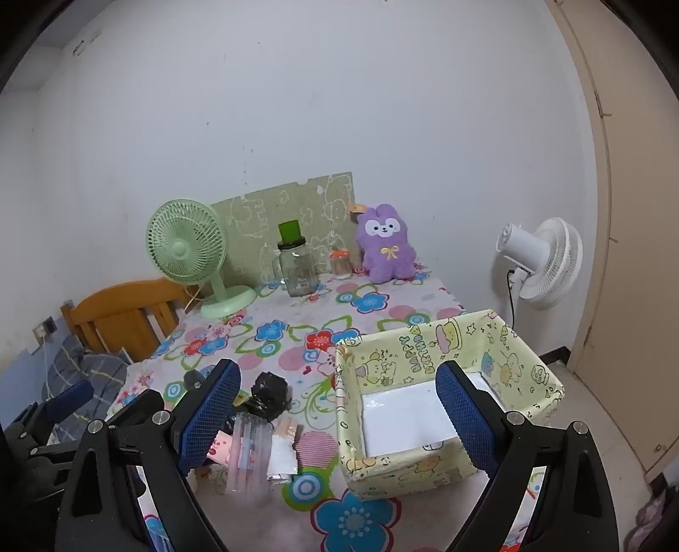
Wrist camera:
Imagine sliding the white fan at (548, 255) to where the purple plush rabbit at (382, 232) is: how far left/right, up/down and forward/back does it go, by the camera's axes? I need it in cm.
48.4 centimeters left, 4.6 centimeters up, 8.2 centimeters forward
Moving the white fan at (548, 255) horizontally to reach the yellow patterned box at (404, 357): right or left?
Left
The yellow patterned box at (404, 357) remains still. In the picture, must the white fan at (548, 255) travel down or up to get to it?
Down
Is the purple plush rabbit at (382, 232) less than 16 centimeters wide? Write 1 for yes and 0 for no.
1
